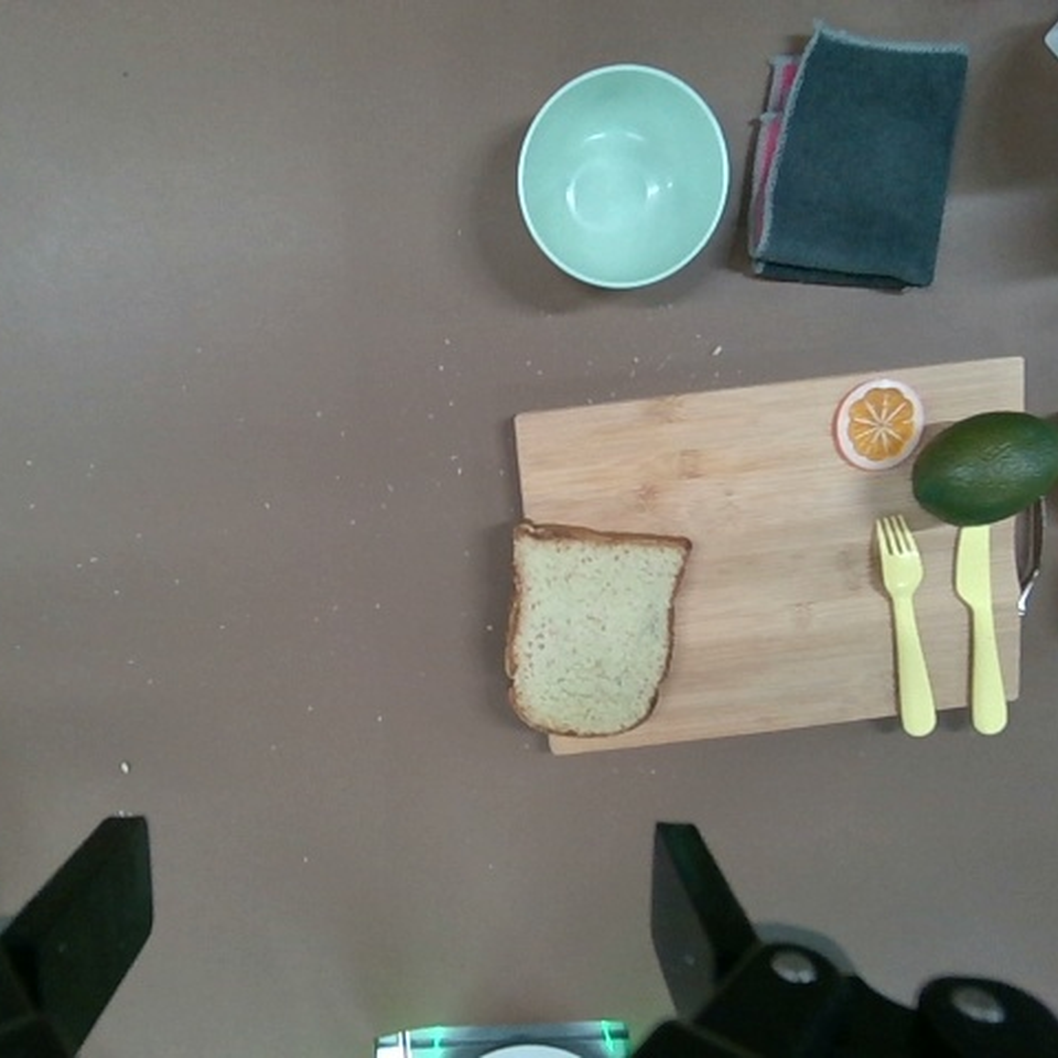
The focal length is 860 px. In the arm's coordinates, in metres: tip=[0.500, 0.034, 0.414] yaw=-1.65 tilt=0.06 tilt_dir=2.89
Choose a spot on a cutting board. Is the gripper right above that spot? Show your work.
Cutting board: pixel (737, 472)
Spot straight below the gripper: (450, 511)
Gap right in the picture ≈ 0.187 m
Gap up in the picture ≈ 0.027 m
Picture right, in the arm's axes = (cos(yaw), sin(yaw)) = (cos(-1.65), sin(-1.65)) = (-0.079, -0.997)
Picture up, in the arm's axes = (-sin(yaw), cos(yaw)) = (0.997, -0.079)
Move = gap right × picture right + gap up × picture up = 0.187 × (-0.079, -0.997) + 0.027 × (0.997, -0.079) = (0.012, -0.189) m
New position = tip + move = (0.500, 0.034) + (0.012, -0.189) = (0.512, -0.155) m
Distance to move = √(0.012² + (-0.189)²) = 0.189 m
Lined up (within 0.02 m)? 0.189 ≥ 0.02, so no
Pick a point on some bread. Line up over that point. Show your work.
Bread: pixel (589, 640)
Spot straight below the gripper: (450, 511)
Gap right in the picture ≈ 0.091 m
Gap up in the picture ≈ -0.082 m
Picture right, in the arm's axes = (cos(yaw), sin(yaw)) = (cos(-1.65), sin(-1.65)) = (-0.079, -0.997)
Picture up, in the arm's axes = (-sin(yaw), cos(yaw)) = (0.997, -0.079)
Move = gap right × picture right + gap up × picture up = 0.091 × (-0.079, -0.997) + (-0.082) × (0.997, -0.079) = (-0.089, -0.084) m
New position = tip + move = (0.500, 0.034) + (-0.089, -0.084) = (0.411, -0.050) m
Distance to move = √((-0.089)² + (-0.084)²) = 0.122 m
Lined up before moving (within 0.02 m)? 0.122 ≥ 0.02, so no
